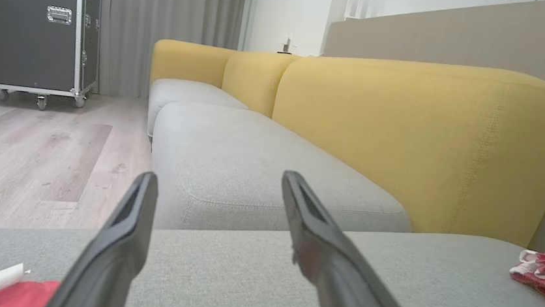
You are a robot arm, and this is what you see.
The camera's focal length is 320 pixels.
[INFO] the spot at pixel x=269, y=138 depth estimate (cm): 109.0
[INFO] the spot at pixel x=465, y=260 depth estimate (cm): 50.0
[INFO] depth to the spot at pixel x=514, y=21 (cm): 101.4
